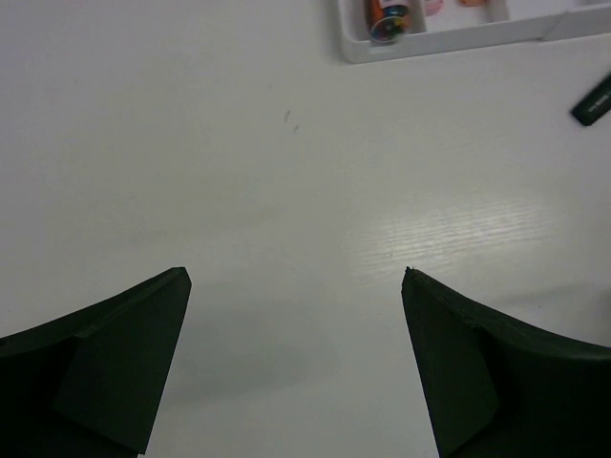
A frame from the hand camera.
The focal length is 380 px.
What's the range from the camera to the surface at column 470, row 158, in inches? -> roughly 14.7in
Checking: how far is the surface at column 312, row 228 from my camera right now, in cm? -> roughly 37.2cm
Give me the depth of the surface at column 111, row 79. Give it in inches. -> roughly 15.7in
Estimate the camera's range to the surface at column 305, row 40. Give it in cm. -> roughly 39.5cm
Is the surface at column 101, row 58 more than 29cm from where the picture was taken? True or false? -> true
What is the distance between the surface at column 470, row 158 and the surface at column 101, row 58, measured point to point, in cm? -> roughly 40.5cm
